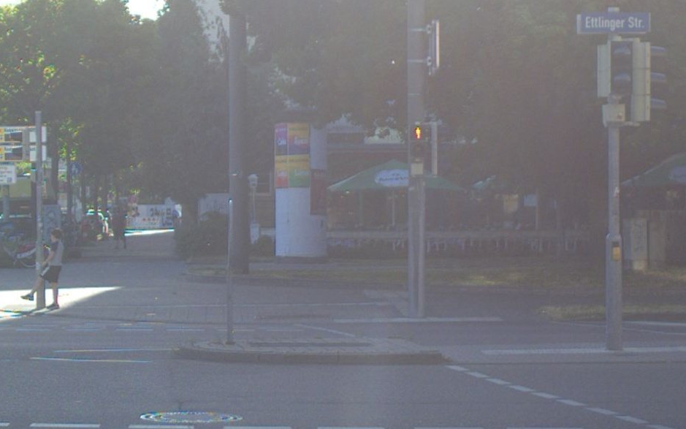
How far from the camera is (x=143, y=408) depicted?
19757 millimetres

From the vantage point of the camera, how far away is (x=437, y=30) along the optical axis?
4073 centimetres

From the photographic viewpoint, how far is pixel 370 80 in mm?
45706

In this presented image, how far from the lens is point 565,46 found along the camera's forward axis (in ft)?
146

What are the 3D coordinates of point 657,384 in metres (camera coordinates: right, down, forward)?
(2.76, 1.49, 22.24)

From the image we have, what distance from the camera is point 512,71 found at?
4500cm

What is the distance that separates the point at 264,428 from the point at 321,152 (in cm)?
4826

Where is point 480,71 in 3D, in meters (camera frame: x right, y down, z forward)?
(2.55, -2.63, 46.92)

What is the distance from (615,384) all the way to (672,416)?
109 inches

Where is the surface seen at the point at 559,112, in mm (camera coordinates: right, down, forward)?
(4117, -1933, 47892)

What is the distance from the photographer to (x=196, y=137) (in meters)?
72.7

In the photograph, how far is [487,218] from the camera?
77786mm

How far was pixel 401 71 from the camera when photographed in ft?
150

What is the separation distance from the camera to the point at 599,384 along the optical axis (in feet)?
72.9
